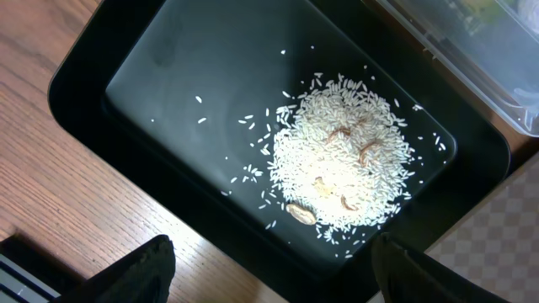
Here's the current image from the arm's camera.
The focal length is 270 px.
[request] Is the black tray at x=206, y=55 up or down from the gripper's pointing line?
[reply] The gripper should go up.
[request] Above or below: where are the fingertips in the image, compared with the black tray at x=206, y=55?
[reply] The fingertips appear below the black tray at x=206, y=55 in the image.
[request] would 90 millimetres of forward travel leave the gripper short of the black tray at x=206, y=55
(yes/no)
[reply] yes
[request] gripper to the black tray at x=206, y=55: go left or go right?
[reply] Pretty sure it's left.
